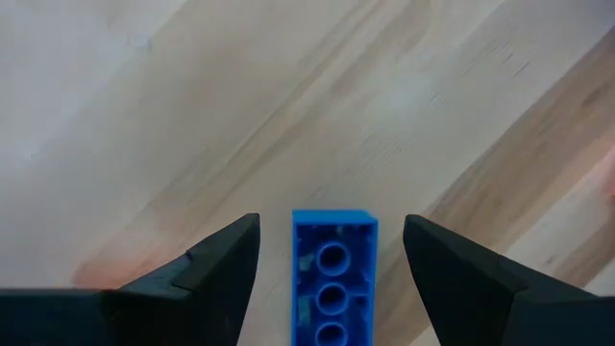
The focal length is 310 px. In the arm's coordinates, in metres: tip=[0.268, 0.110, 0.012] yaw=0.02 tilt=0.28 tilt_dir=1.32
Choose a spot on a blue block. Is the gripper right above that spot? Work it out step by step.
Blue block: pixel (333, 234)
Where the gripper would land: (335, 225)
Gap right in the image ≈ 0.000 m
Gap up in the image ≈ -0.003 m
Image right, in the arm's axes = (cos(yaw), sin(yaw)) = (cos(0.02), sin(0.02)) = (1.000, 0.020)
Image up, in the arm's axes = (-sin(yaw), cos(yaw)) = (-0.020, 1.000)
Move = gap right · image right + gap up · image up = 0.000 · (1.000, 0.020) + (-0.003) · (-0.020, 1.000) = (0.000, -0.003) m
Target = tip + move = (0.268, 0.110) + (0.000, -0.003) = (0.268, 0.107) m
Distance to move = √(0.000² + (-0.003)²) = 0.003 m
Lined up (within 0.02 m)? 0.003 < 0.02, so yes
